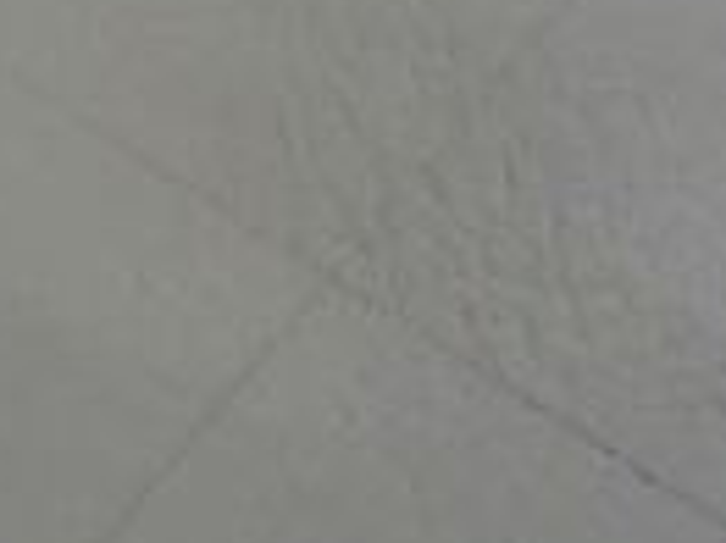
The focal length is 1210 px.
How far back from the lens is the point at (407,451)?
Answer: about 18.1 cm
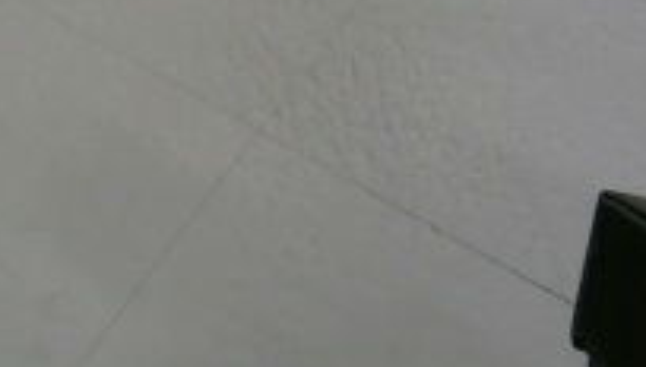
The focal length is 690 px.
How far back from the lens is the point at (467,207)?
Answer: about 18.9 cm
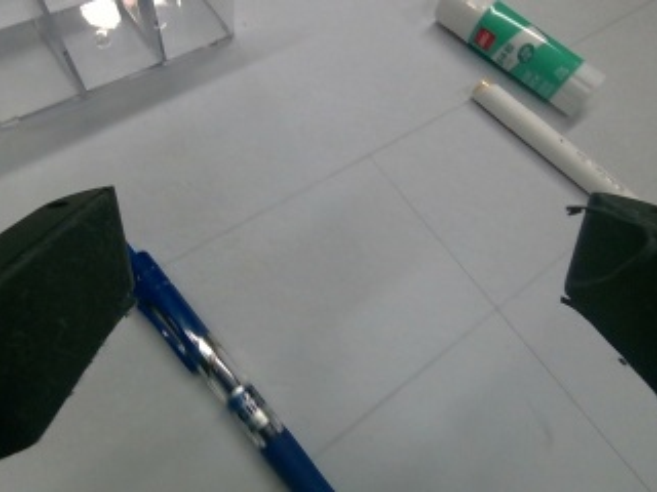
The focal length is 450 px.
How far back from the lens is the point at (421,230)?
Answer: about 20.5 cm
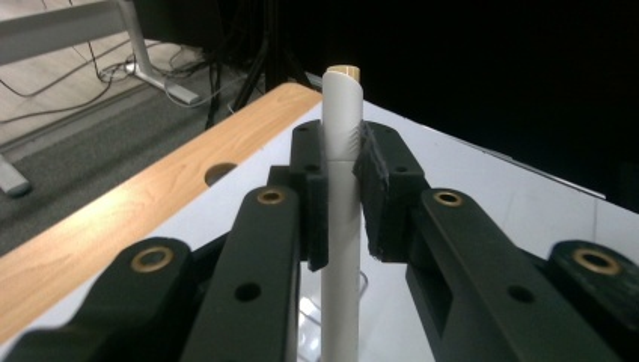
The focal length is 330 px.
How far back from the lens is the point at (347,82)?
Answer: about 10.0 cm
